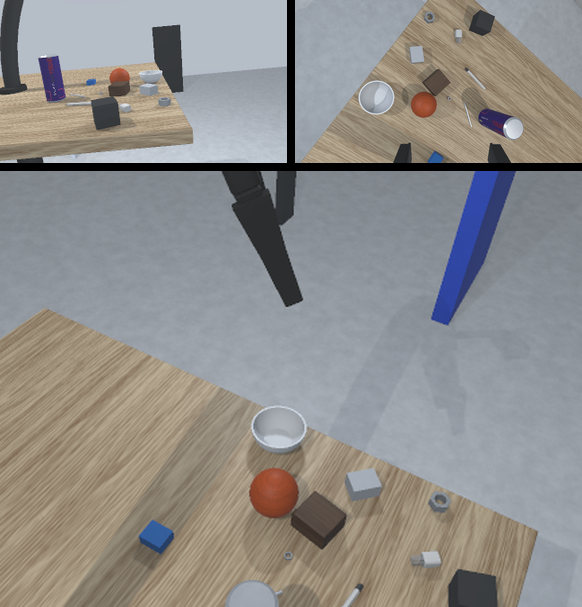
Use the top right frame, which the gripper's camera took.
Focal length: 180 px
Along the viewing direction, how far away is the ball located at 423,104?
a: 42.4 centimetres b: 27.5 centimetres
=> a
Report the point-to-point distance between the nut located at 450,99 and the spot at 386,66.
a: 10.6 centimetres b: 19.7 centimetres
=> b
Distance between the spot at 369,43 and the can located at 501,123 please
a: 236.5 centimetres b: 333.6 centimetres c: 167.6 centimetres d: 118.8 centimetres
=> d
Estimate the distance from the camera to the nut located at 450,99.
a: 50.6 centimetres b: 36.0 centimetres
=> a
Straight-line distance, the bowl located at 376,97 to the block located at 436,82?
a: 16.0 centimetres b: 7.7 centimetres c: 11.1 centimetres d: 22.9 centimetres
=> a
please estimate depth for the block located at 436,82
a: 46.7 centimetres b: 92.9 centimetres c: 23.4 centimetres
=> a
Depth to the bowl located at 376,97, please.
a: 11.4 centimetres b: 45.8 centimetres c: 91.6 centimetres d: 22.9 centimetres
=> b
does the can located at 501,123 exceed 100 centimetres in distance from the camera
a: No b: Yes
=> a
